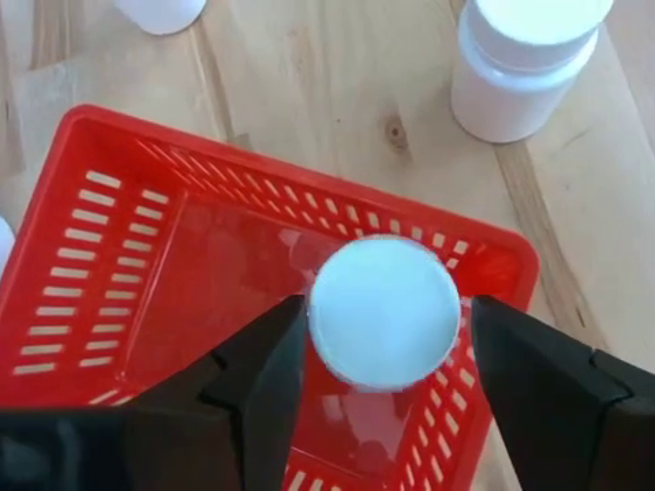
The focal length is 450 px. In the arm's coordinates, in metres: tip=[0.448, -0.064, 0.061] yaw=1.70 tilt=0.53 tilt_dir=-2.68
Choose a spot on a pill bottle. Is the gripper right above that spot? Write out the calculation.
Pill bottle: pixel (384, 313)
Where the gripper would land: (399, 317)
Offset right in the picture ≈ -0.003 m
Offset up in the picture ≈ 0.001 m
Picture right, in the arm's axes = (cos(yaw), sin(yaw)) = (cos(1.70), sin(1.70)) = (-0.129, 0.992)
Picture up, in the arm's axes = (-sin(yaw), cos(yaw)) = (-0.992, -0.129)
Move = offset right × picture right + offset up × picture up = -0.003 × (-0.129, 0.992) + 0.001 × (-0.992, -0.129) = (-0.001, -0.003) m
Goal = tip + move = (0.448, -0.064) + (-0.001, -0.003) = (0.447, -0.067) m
Length of the move = √((-0.001)² + (-0.003)²) = 0.003 m
Lined up (within 0.02 m)? 0.003 < 0.02, so yes
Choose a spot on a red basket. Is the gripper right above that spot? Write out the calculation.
Red basket: pixel (101, 233)
Where the gripper would land: (399, 317)
Offset right in the picture ≈ -0.112 m
Offset up in the picture ≈ 0.029 m
Picture right, in the arm's axes = (cos(yaw), sin(yaw)) = (cos(1.70), sin(1.70)) = (-0.129, 0.992)
Picture up, in the arm's axes = (-sin(yaw), cos(yaw)) = (-0.992, -0.129)
Move = offset right × picture right + offset up × picture up = -0.112 × (-0.129, 0.992) + 0.029 × (-0.992, -0.129) = (-0.014, -0.115) m
Goal = tip + move = (0.448, -0.064) + (-0.014, -0.115) = (0.434, -0.179) m
Length of the move = √((-0.014)² + (-0.115)²) = 0.116 m
Lined up (within 0.02 m)? 0.116 ≥ 0.02, so no
